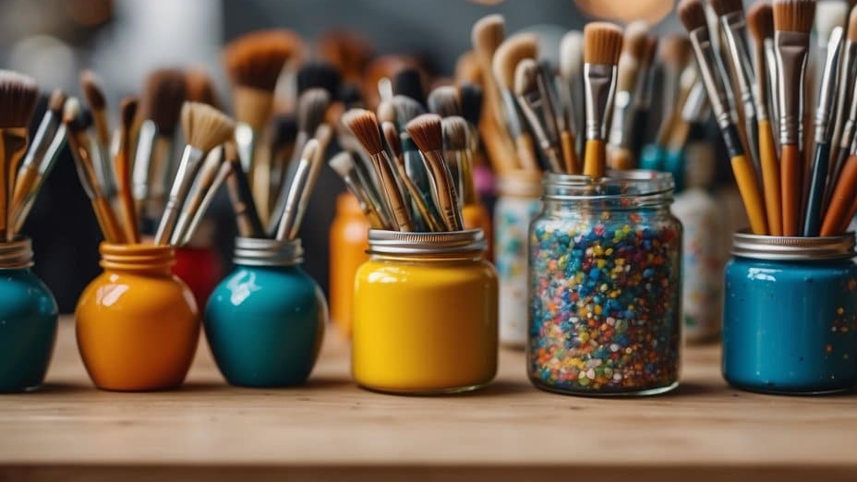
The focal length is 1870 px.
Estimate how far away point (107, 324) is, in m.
0.87
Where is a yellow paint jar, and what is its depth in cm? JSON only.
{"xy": [426, 313], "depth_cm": 86.3}
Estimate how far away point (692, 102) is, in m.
0.99
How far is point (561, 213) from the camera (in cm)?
87.9
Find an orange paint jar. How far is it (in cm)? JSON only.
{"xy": [137, 320], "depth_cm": 86.8}
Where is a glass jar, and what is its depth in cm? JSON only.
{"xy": [605, 285], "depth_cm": 86.0}
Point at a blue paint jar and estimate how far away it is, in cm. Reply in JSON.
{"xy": [793, 314], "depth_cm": 86.7}
